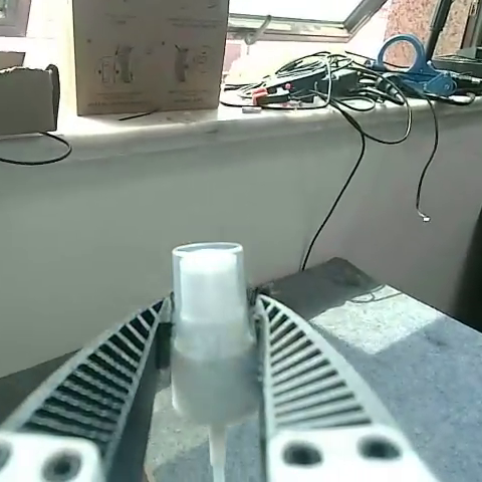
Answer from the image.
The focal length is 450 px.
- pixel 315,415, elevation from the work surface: 11.4 inches
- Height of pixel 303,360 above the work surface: 11.4 inches
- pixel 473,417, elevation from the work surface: 0.0 inches
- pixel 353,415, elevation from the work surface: 11.5 inches
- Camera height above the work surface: 14.0 inches
